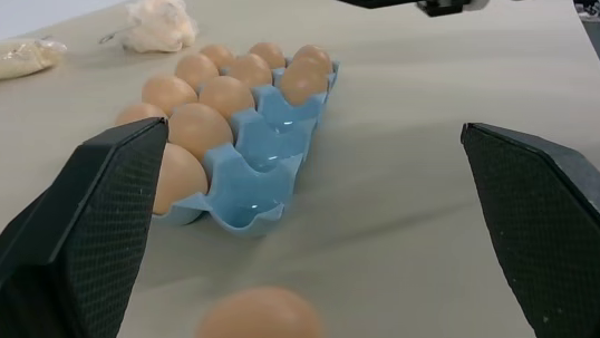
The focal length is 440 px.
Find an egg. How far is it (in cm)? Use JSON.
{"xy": [263, 330], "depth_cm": 15.0}
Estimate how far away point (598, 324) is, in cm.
6.1
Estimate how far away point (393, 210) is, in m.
0.258
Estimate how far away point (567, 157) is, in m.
0.072
